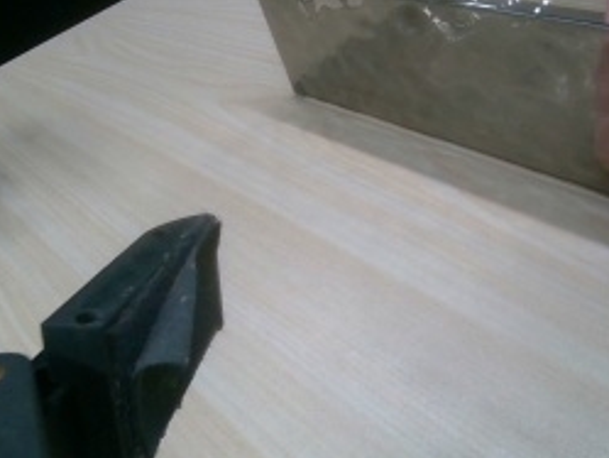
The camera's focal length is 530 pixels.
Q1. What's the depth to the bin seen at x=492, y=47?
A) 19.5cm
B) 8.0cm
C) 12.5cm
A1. A

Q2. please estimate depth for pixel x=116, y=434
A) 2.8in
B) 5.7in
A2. A

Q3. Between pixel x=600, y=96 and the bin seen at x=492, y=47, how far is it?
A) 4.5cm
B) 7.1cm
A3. A

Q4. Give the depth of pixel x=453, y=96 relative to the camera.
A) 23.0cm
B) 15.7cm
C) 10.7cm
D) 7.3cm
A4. A

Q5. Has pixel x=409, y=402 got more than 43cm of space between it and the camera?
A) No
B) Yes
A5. A

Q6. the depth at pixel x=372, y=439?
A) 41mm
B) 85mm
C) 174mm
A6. C

